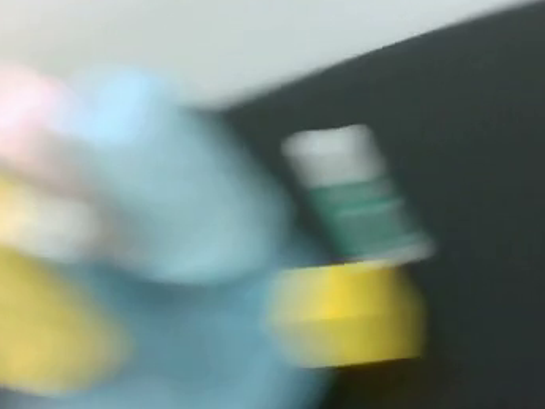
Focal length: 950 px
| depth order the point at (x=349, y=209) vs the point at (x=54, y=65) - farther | the point at (x=54, y=65) |
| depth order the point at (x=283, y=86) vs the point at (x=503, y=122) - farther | the point at (x=283, y=86) |
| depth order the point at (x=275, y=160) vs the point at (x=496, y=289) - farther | the point at (x=275, y=160) |
